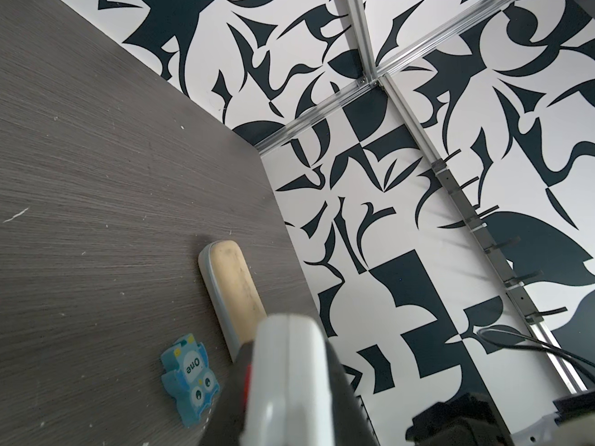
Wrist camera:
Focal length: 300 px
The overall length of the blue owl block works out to 7 cm.
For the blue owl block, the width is 5 cm.
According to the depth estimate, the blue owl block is 31 cm from the camera.
